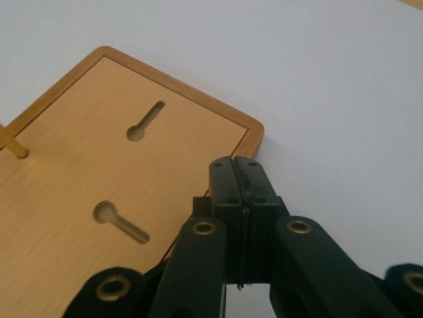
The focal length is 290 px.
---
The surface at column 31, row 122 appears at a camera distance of 16 cm.
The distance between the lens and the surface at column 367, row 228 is 16 cm.
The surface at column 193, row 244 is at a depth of 7 cm.
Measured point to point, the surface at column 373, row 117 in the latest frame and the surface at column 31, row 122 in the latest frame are 21 cm apart.
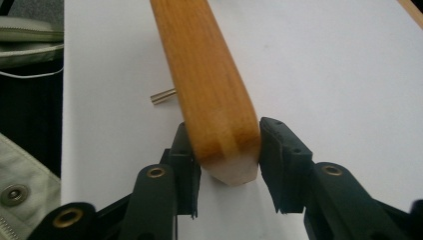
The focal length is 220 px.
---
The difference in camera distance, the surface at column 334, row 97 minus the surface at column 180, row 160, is 17 cm.
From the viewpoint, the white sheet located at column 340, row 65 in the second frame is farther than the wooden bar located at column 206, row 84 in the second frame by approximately 19 cm.
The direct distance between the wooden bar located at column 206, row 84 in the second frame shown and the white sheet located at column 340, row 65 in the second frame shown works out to 26 cm.
